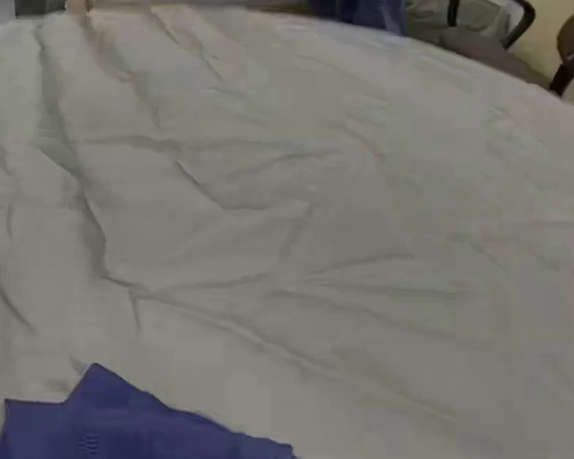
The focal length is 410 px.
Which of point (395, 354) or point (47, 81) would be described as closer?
point (395, 354)

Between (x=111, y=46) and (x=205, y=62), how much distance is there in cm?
7.9

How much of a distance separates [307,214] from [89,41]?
0.828 feet

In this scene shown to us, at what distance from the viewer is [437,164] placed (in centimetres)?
27.5

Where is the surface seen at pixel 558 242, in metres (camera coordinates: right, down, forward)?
(0.193, -0.003, 0.260)

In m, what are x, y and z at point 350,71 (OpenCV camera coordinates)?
(0.056, -0.139, 0.351)

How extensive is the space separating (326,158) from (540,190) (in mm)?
193

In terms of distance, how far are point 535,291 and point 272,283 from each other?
158 millimetres

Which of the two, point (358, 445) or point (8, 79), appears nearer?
point (358, 445)

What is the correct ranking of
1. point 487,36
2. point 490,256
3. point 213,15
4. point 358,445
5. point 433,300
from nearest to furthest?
point 358,445 < point 433,300 < point 490,256 < point 213,15 < point 487,36

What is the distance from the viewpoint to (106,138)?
0.705 feet

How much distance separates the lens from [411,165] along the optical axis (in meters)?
0.264

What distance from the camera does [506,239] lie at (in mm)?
240

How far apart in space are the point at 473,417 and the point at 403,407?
3.4 centimetres

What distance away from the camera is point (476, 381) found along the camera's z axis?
0.527ft

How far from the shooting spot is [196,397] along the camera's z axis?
12.7 centimetres

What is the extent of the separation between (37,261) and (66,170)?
60 mm

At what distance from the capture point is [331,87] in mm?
316

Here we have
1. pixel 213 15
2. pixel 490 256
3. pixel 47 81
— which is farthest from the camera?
pixel 213 15

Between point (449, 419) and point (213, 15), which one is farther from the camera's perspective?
point (213, 15)

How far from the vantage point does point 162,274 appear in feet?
0.524

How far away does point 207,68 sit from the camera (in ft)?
0.974

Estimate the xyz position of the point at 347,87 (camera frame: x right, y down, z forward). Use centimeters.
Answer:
(4.9, -11.5, 32.4)
